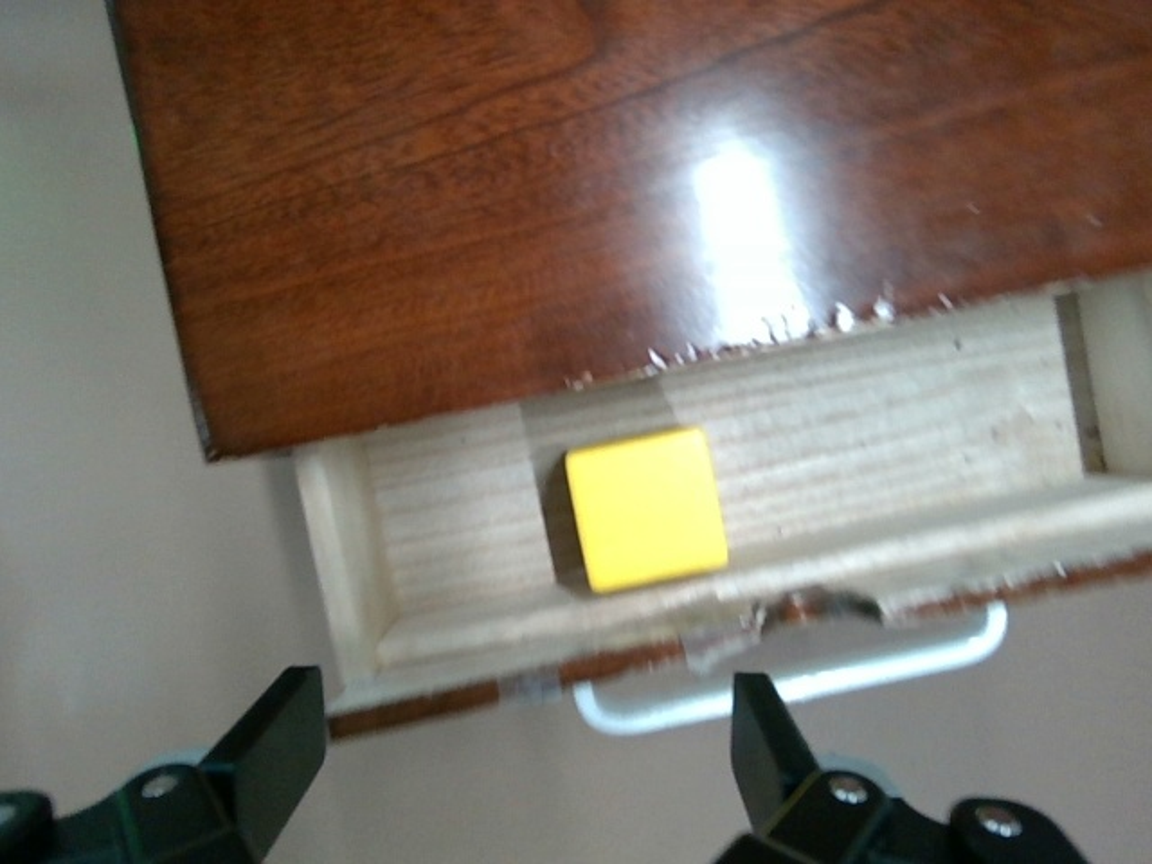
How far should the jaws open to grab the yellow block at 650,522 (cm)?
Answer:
4.9 centimetres
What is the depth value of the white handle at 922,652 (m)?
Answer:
0.274 metres
